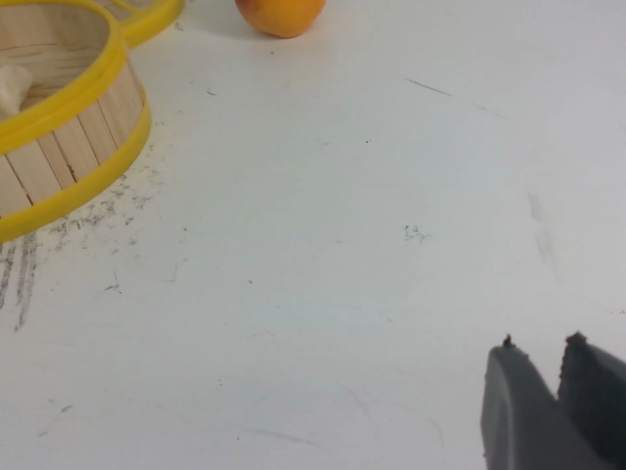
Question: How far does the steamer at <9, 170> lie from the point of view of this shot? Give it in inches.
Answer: approximately 13 inches

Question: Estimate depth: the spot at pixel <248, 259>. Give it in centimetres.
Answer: approximately 32 centimetres

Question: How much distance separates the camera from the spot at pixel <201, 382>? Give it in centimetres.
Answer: approximately 27 centimetres

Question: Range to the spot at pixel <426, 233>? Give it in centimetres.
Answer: approximately 32 centimetres

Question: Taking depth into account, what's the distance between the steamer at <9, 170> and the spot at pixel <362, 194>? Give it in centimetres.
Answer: approximately 20 centimetres

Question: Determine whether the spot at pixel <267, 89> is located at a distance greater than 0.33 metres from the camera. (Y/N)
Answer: Y

